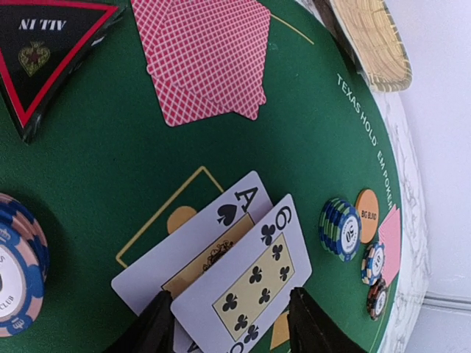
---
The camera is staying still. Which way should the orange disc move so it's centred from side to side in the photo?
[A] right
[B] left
[B] left
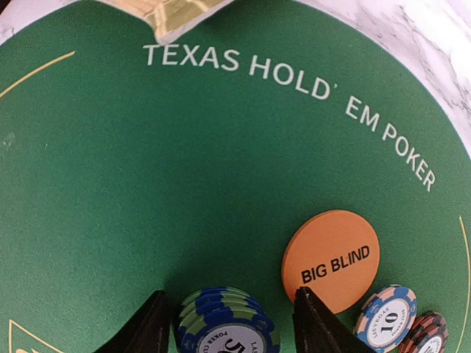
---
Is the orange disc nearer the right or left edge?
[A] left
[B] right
[B] right
